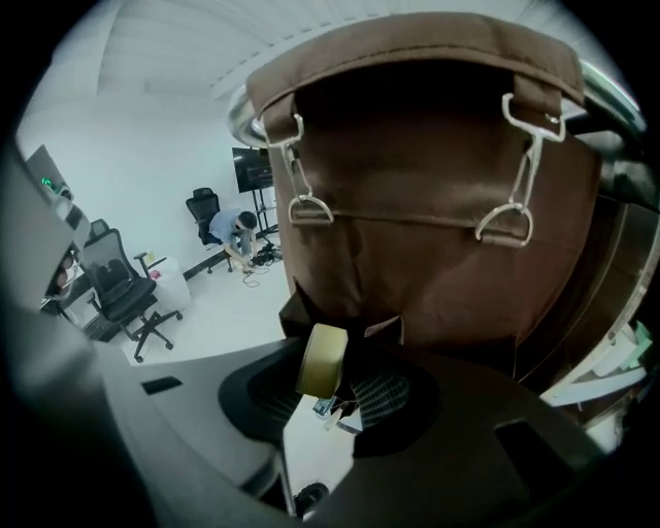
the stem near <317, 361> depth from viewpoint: not in the image
